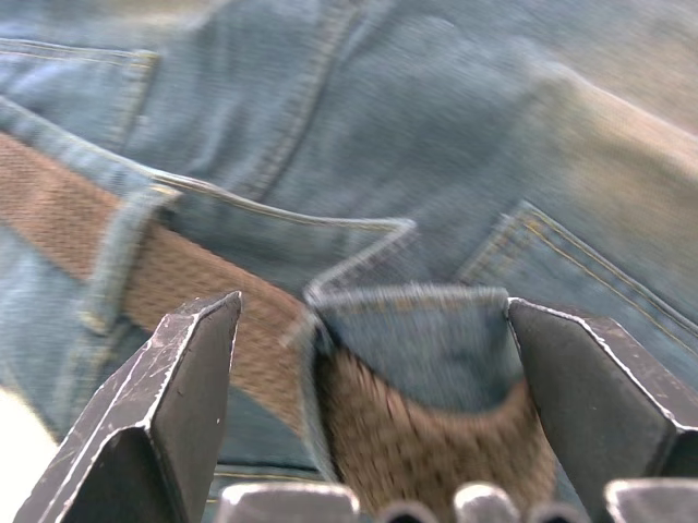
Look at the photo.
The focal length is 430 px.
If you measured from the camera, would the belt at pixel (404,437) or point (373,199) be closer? the belt at pixel (404,437)
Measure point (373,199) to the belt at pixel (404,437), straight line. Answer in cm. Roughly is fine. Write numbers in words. nine centimetres
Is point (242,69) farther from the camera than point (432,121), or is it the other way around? point (242,69)
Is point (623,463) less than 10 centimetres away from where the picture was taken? yes
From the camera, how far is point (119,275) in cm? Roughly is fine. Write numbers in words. fourteen centimetres
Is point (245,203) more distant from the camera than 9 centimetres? yes
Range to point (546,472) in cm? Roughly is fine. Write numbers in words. nine centimetres
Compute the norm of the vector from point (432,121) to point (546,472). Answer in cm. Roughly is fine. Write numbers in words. twelve centimetres
